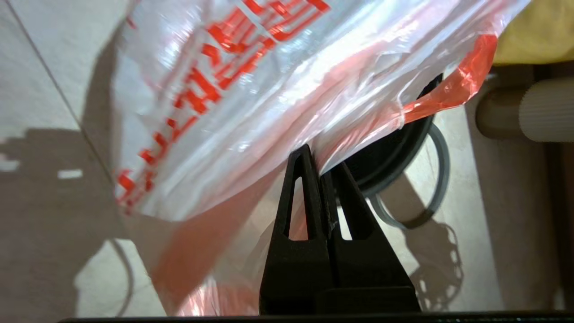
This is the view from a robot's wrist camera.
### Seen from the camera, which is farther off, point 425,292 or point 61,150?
Point 425,292.

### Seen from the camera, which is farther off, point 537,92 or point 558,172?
Point 558,172.

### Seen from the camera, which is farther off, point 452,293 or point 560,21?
Point 452,293.

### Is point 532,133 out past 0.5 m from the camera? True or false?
True.

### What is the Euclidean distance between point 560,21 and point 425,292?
Approx. 0.639 m.

